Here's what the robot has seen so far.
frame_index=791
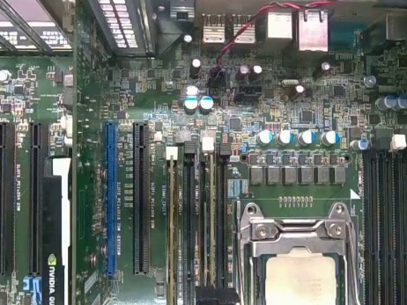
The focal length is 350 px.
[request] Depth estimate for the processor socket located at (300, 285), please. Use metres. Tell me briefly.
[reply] It's 0.207 m away.
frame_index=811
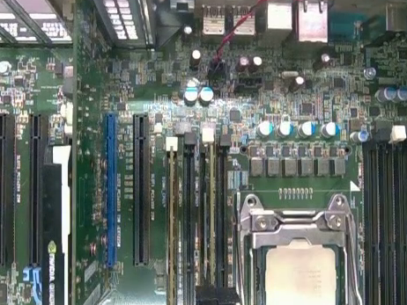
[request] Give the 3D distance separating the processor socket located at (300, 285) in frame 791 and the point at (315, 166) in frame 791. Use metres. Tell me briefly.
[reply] Best guess: 0.073 m.
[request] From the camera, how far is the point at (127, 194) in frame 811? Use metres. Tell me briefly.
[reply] About 0.211 m.
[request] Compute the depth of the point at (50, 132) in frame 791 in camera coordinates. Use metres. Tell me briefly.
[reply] Its depth is about 0.211 m.
